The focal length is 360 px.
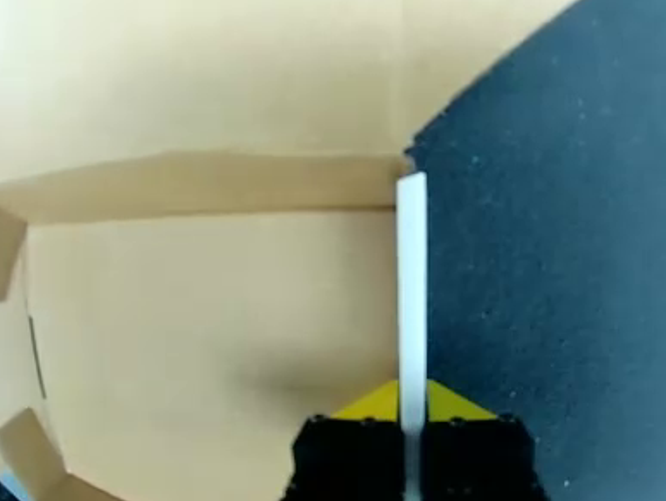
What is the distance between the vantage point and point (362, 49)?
109 millimetres

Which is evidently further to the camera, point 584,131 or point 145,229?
point 145,229

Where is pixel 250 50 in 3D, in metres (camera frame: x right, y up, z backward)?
(-0.034, 0.072, -0.116)

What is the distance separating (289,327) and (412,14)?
11.4 centimetres

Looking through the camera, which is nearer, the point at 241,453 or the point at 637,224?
the point at 637,224

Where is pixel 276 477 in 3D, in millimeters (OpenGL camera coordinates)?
(-26, -84, -115)

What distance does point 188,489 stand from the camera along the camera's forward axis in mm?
124

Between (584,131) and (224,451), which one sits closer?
(584,131)

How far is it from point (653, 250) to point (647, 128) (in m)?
0.047

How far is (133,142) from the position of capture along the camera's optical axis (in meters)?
0.125

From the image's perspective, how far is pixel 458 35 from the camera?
0.102m

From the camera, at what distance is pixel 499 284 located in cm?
10.1

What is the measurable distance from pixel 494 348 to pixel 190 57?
6.05 inches

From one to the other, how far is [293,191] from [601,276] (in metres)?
0.105

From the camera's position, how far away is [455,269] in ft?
0.342

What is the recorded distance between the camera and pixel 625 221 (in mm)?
92

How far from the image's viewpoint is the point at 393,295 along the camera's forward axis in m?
0.106
